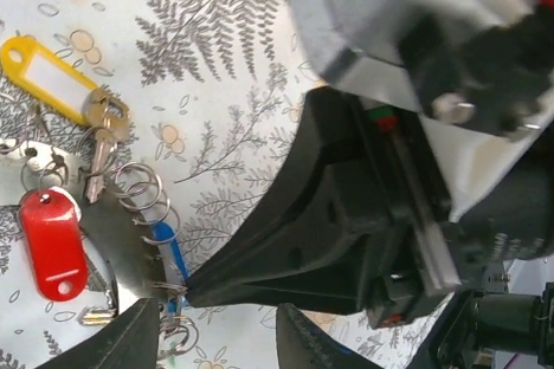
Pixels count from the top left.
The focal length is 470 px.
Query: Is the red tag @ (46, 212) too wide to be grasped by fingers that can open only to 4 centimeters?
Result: No
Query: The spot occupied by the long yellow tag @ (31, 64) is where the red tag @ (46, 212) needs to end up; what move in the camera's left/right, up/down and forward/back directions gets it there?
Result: Left: 0.8 centimeters, up: 6.3 centimeters and forward: 0.2 centimeters
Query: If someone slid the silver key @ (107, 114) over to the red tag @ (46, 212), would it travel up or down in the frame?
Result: Down
